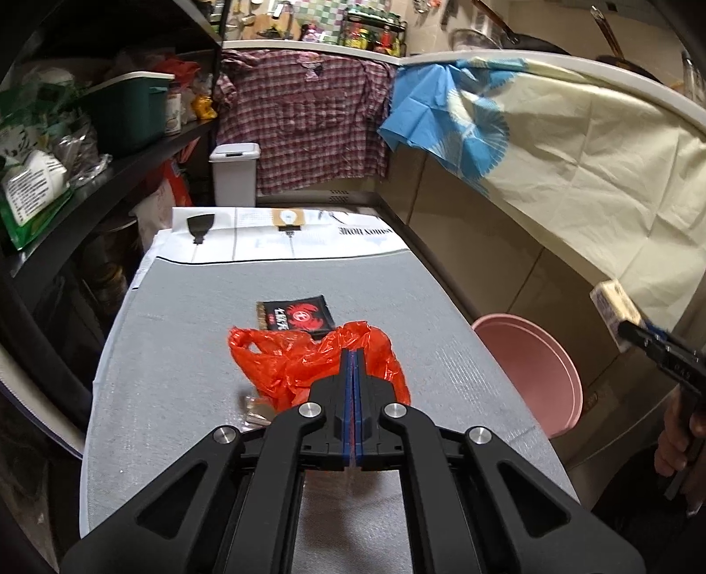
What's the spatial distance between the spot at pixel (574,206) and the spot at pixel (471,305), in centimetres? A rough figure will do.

approx. 47 centimetres

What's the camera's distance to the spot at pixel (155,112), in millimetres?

approx. 381 millimetres

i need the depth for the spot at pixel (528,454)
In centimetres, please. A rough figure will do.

approx. 20 centimetres

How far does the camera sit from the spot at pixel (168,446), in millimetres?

approx. 166 millimetres

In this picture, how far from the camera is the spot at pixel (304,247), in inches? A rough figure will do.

approx. 17 inches

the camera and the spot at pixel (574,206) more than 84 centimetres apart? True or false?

false

